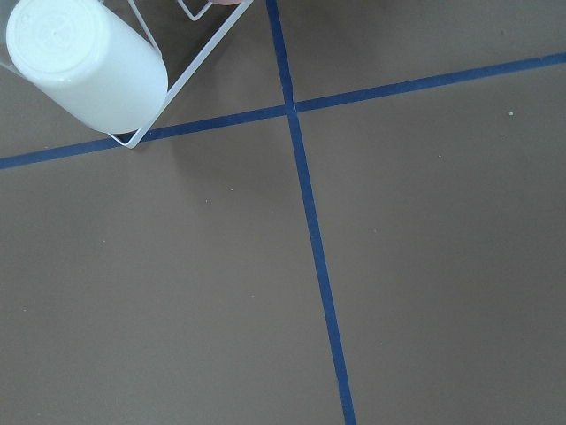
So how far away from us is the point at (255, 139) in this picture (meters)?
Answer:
It's 0.382 m away.
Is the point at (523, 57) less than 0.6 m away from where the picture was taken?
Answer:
Yes
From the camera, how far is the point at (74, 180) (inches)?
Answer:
Around 15.1 in.
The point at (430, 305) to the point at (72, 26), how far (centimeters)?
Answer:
roughly 34.4 cm
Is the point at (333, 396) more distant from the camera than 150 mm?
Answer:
Yes
